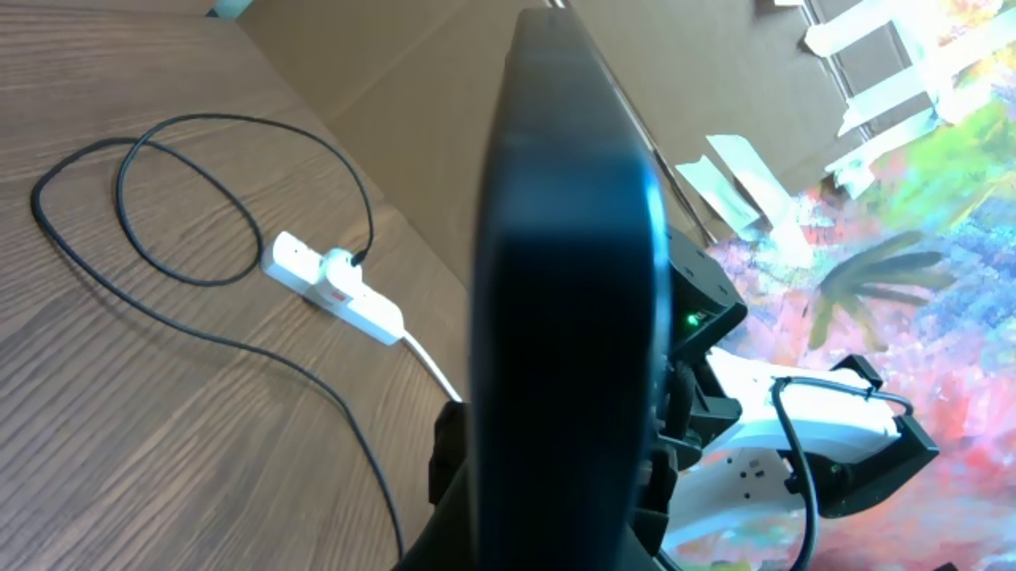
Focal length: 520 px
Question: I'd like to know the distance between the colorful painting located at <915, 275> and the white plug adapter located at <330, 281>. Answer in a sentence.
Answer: The colorful painting located at <915, 275> and the white plug adapter located at <330, 281> sit about 105.8 cm from each other.

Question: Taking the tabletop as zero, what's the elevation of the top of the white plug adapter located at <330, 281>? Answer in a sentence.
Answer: The top of the white plug adapter located at <330, 281> is 5.6 cm above the tabletop.

